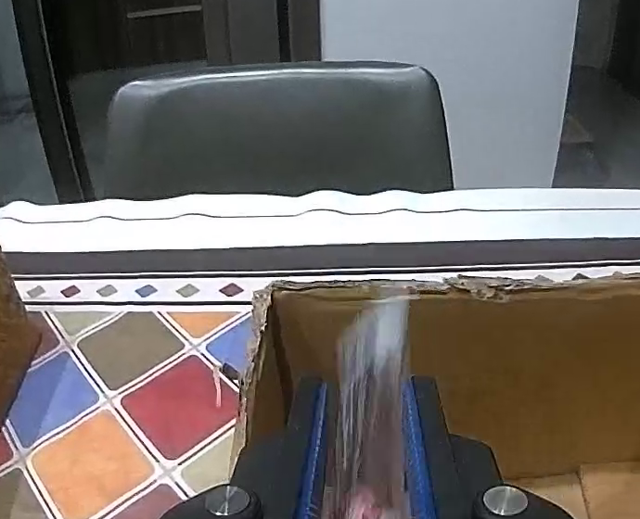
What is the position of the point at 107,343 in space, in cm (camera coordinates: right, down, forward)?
(-16.3, 6.4, 41.1)

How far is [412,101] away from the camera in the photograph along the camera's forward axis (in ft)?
1.88

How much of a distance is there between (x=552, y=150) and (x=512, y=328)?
1.27 m

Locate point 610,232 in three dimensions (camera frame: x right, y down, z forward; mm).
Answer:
(278, -26, 497)

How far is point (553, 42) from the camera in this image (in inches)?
46.29

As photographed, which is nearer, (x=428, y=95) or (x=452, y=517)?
(x=452, y=517)

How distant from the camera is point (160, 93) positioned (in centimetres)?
57.7

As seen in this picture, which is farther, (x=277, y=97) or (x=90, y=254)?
(x=277, y=97)

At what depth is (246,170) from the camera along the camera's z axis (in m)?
0.59

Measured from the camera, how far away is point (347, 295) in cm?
21.4

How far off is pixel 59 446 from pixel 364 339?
0.29 metres

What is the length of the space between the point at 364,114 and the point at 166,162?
0.706ft

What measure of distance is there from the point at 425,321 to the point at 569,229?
0.35 m

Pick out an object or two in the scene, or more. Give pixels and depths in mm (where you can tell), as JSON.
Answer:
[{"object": "clear-wrapped snack", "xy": [372, 453]}, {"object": "cardboard box", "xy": [557, 360], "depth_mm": 230}]

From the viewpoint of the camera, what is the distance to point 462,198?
552 mm

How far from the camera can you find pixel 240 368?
1.267 feet

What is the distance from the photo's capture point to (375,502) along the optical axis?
0.343ft

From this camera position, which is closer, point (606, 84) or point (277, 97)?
point (277, 97)
